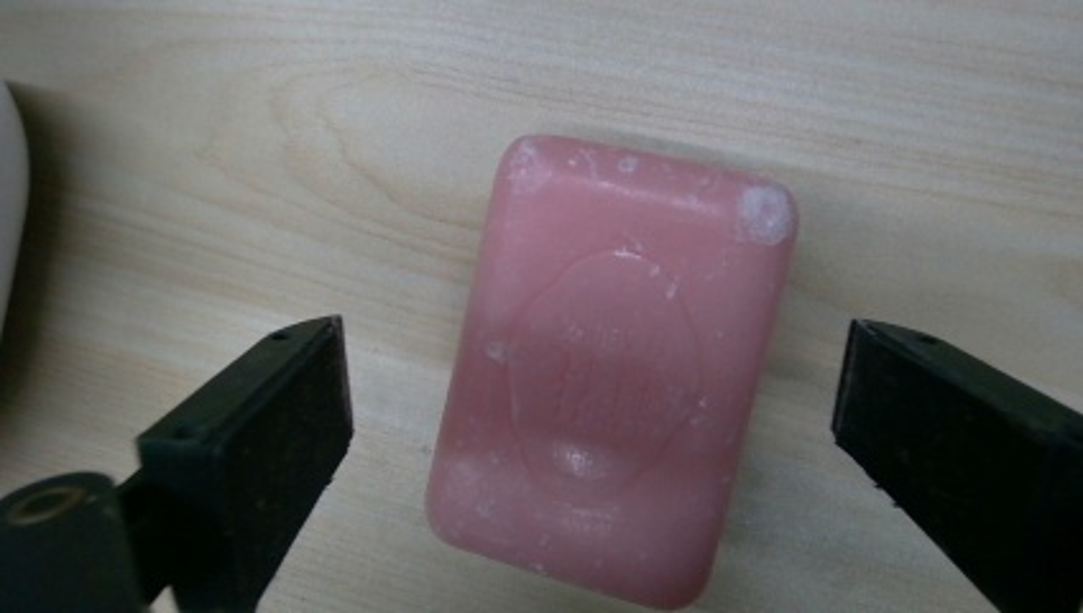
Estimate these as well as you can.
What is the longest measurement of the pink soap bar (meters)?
0.073
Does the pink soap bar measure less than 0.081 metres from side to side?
Yes
